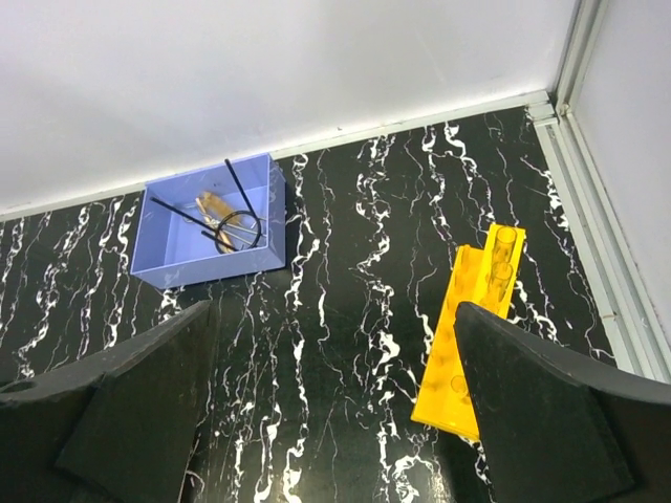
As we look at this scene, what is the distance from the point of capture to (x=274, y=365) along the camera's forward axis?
57.2 centimetres

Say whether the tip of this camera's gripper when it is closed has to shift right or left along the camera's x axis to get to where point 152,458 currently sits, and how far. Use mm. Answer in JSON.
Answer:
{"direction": "left", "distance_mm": 43}

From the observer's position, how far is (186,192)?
705mm

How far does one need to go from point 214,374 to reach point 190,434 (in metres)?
0.500

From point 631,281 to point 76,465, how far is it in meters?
0.593

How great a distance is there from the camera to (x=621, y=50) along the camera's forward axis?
1.549 feet

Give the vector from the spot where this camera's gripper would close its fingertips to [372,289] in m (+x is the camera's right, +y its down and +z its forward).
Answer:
(0.048, 0.028, 0.432)

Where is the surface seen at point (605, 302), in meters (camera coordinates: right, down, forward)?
(0.324, 0.056, 0.496)

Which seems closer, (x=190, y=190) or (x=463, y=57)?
(x=463, y=57)

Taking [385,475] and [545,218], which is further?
[545,218]

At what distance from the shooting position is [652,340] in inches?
18.45

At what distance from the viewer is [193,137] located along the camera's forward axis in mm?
713

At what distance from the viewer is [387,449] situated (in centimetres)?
49.0

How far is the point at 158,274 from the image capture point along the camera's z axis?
0.629 m

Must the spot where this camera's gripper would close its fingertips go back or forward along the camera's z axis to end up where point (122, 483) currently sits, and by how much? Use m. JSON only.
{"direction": "back", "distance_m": 0.065}

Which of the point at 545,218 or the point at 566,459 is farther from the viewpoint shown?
the point at 545,218

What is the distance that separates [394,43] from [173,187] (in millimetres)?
418

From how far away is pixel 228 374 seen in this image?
584 millimetres

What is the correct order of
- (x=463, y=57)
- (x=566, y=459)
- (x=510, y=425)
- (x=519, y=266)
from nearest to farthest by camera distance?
1. (x=566, y=459)
2. (x=510, y=425)
3. (x=519, y=266)
4. (x=463, y=57)

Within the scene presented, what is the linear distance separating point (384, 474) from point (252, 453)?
173 mm

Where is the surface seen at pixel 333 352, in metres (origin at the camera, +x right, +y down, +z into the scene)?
(-0.008, 0.131, 0.557)

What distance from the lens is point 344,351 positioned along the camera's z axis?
1.820ft

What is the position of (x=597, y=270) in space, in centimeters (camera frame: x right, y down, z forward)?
(32.5, 1.9, 51.3)

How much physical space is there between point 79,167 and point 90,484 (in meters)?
0.841

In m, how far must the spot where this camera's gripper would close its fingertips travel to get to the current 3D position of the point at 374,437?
0.407

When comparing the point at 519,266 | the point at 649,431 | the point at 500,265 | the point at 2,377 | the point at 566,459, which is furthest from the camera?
the point at 2,377

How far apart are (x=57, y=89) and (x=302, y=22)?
0.382 m
